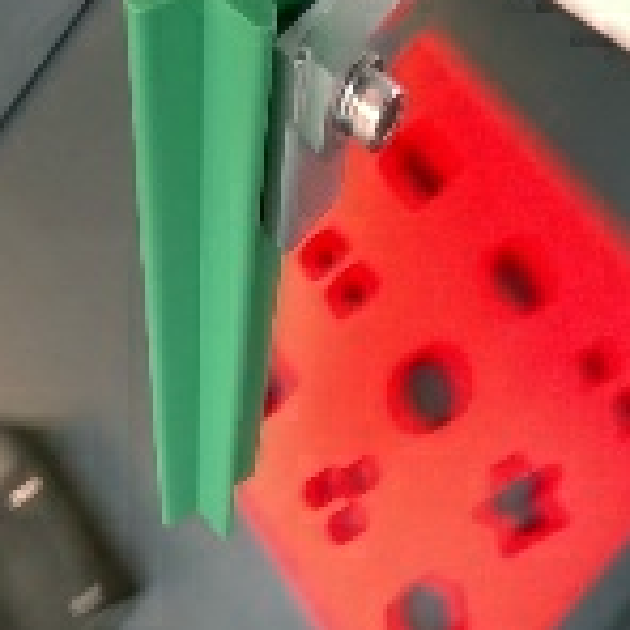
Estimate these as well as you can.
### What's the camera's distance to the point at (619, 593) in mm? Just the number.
411

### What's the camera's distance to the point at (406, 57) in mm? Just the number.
420

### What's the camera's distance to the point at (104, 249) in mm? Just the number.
485

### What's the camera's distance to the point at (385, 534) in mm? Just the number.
385

